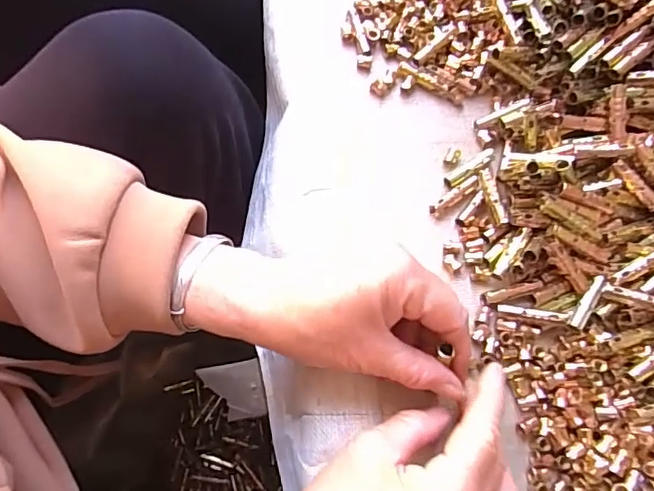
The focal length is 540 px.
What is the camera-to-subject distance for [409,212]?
1.170 ft

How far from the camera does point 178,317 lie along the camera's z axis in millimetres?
281

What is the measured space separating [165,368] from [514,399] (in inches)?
16.72

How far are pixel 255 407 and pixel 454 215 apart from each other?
0.609 ft

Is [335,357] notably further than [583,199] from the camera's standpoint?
No

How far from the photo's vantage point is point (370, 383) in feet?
1.03

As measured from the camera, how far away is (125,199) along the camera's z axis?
0.916ft

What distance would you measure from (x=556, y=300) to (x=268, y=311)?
0.18 meters

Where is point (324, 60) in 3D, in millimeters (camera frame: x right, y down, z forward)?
(-2, -133, 388)

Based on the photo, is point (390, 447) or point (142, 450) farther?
point (142, 450)

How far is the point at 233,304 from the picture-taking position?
0.27 metres

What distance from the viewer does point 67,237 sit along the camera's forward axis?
26.3 centimetres

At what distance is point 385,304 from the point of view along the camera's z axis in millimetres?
269

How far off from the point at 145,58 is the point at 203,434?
1.417 ft

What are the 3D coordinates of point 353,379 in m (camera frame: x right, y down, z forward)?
(0.015, 0.079, 0.319)

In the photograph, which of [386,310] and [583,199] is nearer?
[386,310]

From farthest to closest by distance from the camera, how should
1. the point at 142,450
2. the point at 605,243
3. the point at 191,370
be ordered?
1. the point at 191,370
2. the point at 142,450
3. the point at 605,243

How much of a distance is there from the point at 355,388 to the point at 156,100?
21.7cm

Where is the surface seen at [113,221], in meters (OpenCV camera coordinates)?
(-0.108, -0.012, 0.270)

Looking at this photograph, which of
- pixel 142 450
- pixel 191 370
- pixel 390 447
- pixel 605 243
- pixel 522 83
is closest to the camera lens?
pixel 390 447

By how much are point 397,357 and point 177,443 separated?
0.41m

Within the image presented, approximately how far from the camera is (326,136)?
0.37m

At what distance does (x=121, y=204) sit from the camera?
0.28 meters
